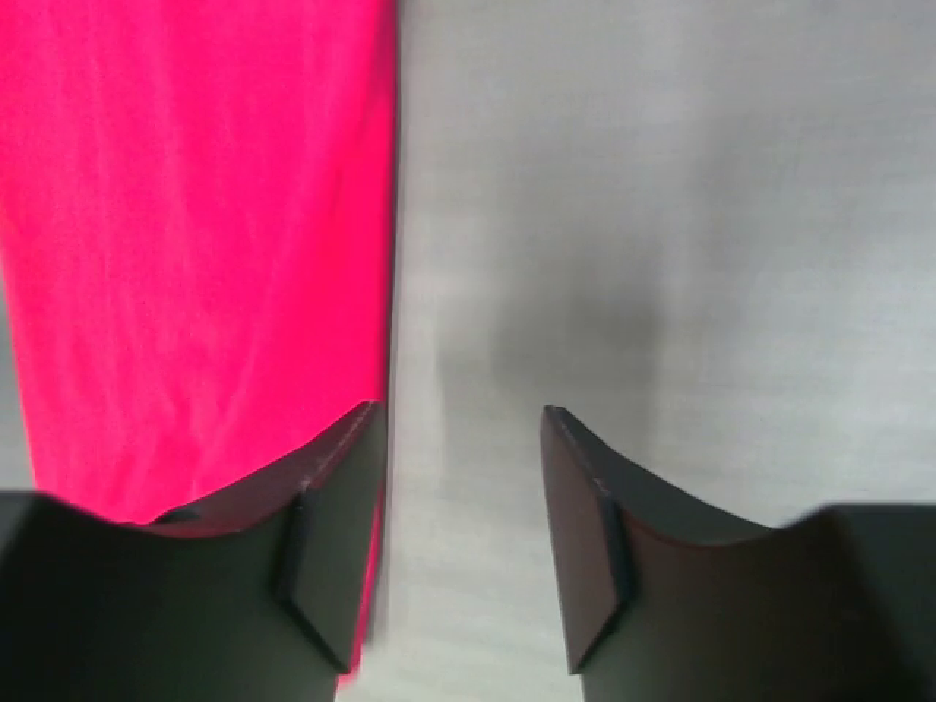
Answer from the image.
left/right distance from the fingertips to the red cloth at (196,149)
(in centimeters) 9.3 cm to the left.
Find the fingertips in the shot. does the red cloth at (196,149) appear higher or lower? Higher.
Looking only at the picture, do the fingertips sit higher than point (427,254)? No.
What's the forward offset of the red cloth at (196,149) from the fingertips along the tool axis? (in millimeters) Approx. 98 mm.
